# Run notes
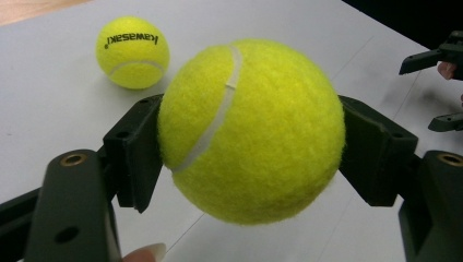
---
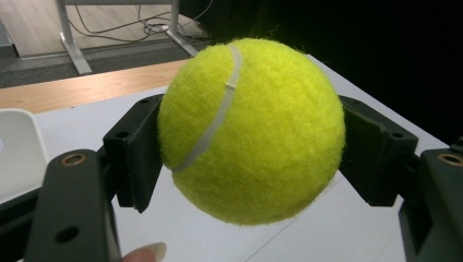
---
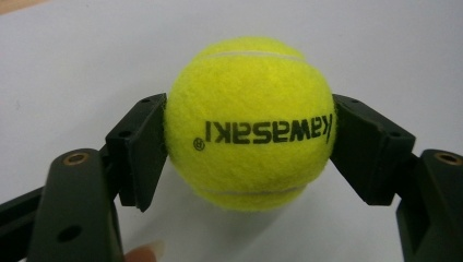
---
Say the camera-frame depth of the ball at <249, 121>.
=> I'd say 6.1 centimeters.
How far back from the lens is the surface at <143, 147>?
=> I'd say 7.5 centimeters.
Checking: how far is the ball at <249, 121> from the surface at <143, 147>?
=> Just about 3.6 centimeters.
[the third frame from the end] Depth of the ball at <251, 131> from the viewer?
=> That's 5.6 centimeters.
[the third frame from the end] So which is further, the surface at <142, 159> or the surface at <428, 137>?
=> The surface at <428, 137> is more distant.
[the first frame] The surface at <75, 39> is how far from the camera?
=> Roughly 27.0 centimeters.
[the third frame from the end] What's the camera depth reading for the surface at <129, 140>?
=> Approximately 7.0 centimeters.
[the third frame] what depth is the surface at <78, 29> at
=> 15.5 centimeters.
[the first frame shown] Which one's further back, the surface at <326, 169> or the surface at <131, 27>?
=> Probably the surface at <131, 27>.
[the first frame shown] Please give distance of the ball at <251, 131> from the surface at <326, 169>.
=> About 2.6 centimeters apart.
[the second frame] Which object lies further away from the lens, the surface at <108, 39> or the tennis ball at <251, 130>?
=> That's the surface at <108, 39>.
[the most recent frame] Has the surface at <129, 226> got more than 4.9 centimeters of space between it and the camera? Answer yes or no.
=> yes
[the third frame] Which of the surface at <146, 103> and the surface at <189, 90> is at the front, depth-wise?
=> The surface at <189, 90>, it seems.
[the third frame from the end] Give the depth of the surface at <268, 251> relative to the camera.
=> Maybe 18.7 centimeters.
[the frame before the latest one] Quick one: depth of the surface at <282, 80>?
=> 5.8 centimeters, roughly.
